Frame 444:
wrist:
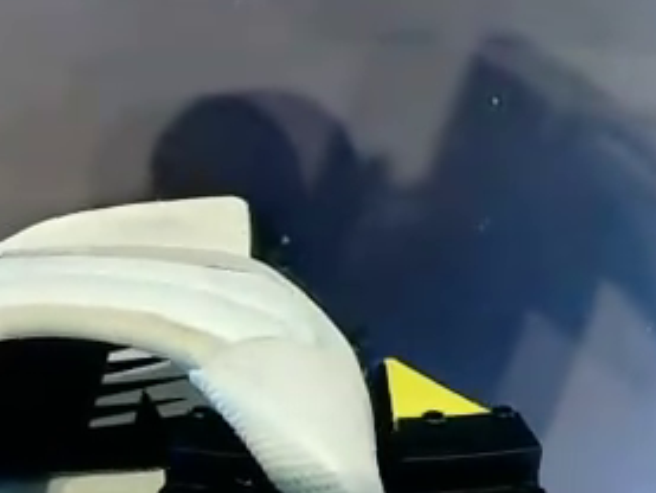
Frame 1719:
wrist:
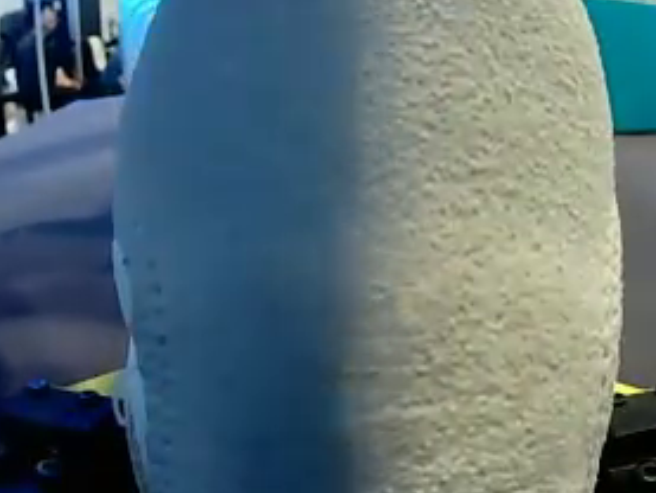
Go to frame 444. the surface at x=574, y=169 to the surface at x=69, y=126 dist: 201 mm
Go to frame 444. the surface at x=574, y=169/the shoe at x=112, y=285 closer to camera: the shoe at x=112, y=285
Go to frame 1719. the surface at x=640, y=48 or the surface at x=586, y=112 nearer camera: the surface at x=586, y=112
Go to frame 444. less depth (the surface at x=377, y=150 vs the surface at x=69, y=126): the surface at x=69, y=126
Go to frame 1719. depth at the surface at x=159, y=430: 55 mm
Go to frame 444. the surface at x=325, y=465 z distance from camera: 72 mm
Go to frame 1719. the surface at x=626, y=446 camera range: 65 mm
